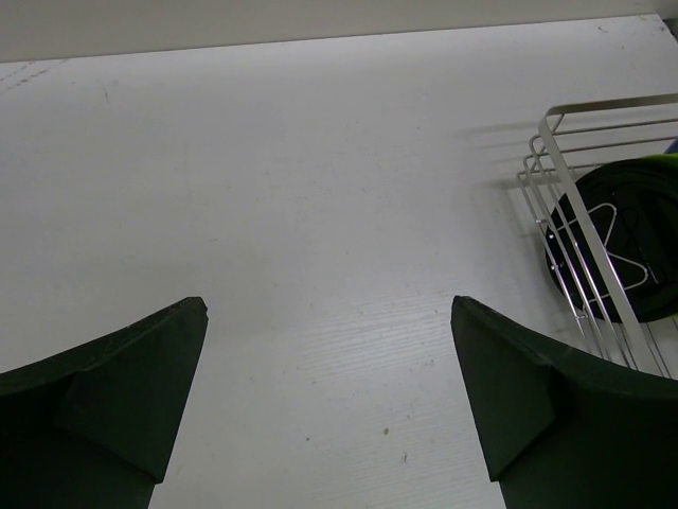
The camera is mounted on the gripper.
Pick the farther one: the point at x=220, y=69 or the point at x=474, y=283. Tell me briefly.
The point at x=220, y=69 is more distant.
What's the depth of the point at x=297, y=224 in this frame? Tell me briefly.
Looks like 44.3 cm.
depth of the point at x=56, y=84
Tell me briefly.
48.6 cm, roughly.
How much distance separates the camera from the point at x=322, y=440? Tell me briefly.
Roughly 36.4 cm.
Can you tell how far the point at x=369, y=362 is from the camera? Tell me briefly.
The point at x=369, y=362 sits about 39.4 cm away.
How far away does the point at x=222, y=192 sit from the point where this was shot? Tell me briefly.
The point at x=222, y=192 sits about 45.0 cm away.
